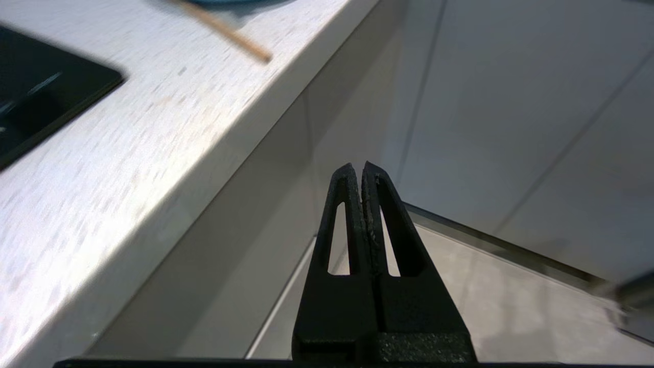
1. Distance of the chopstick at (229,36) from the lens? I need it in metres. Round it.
About 0.28m.
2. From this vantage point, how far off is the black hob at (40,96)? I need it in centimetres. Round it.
About 22cm.
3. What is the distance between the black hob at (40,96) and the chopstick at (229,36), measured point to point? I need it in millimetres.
About 140mm.
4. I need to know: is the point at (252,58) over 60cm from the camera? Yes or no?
No.
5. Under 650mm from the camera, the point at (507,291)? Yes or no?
No.
